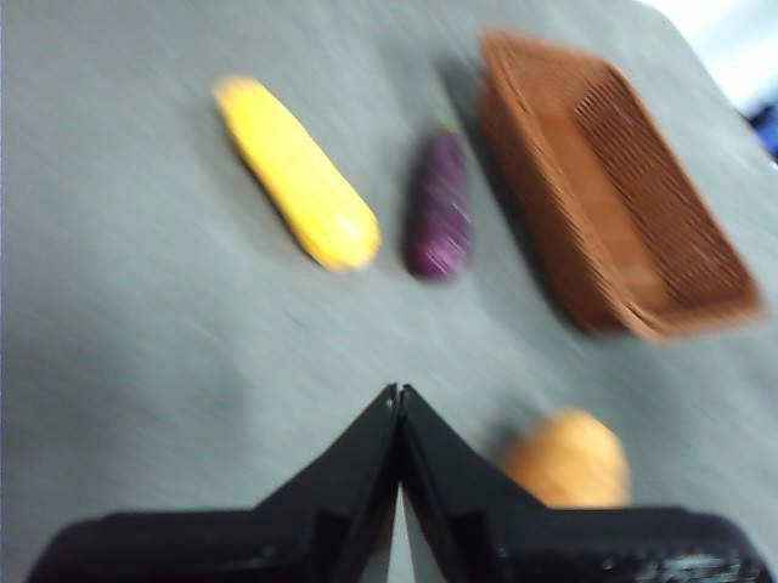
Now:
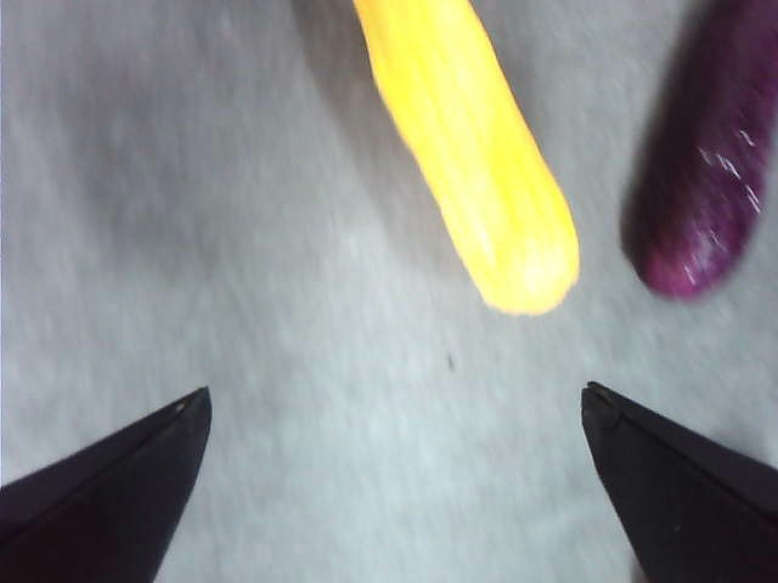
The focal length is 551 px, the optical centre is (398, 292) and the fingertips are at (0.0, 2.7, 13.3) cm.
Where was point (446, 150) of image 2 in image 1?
[285, 168]
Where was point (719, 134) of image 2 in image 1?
[439, 189]
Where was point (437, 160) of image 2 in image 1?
[280, 174]
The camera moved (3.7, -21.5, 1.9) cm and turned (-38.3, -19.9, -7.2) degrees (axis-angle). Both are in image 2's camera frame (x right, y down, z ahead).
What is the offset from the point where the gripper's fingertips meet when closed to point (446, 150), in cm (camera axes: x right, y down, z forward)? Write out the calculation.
Match in image 1: (285, 168)
Lens distortion: small
With the camera's turn undone = (285, 168) rotated by (38.3, 19.9, 7.2) degrees = (538, -396)
Disparity in y = -396 − 150 = -546 px
Pixels from centre = -396 − 292 = -688 px
Depth = (focal length × move down − pixels from centre × move ahead) / disparity = (551 × (-21.5) − (-688) × 1.9) / (-546) = (-11846.5 − (-1307.2)) / (-546) = -10539.3 / (-546) = 19.3 cm
Right of the camera = (x − centre x) × depth / focal length = (446 − 398) × 19.3 / 551 = 1.7 cm
Down from the camera = (y − centre y) × depth / focal length = (150 − 292) × 19.3 / 551 = -5.0 cm
From the fingertips = (right, down, depth) − fingertips = (1.7, -5.0, 19.3) − (0.0, 2.7, 13.3) = (1.7, -7.7, 6.0) cm
Is that point where the fingertips would close? no
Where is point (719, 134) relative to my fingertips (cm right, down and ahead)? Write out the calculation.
Match in image 1: (439, 189)
Lens distortion: small
With the camera's turn undone = (439, 189) rotated by (38.3, 19.9, 7.2) degrees = (793, -372)
Disparity in y = -372 − 134 = -506 px
Pixels from centre = -372 − 292 = -664 px
Depth = (focal length × move down − pixels from centre × move ahead) / disparity = (551 × (-21.5) − (-664) × 1.9) / (-506) = (-11846.5 − (-1261.6)) / (-506) = -10584.9 / (-506) = 20.9 cm
Right of the camera = (x − centre x) × depth / focal length = (719 − 398) × 20.9 / 551 = 12.2 cm
Down from the camera = (y − centre y) × depth / focal length = (134 − 292) × 20.9 / 551 = -6.0 cm
From the fingertips = (right, down, depth) − fingertips = (12.2, -6.0, 20.9) − (0.0, 2.7, 13.3) = (12.2, -8.7, 7.6) cm
Is that point where the fingertips would close? no
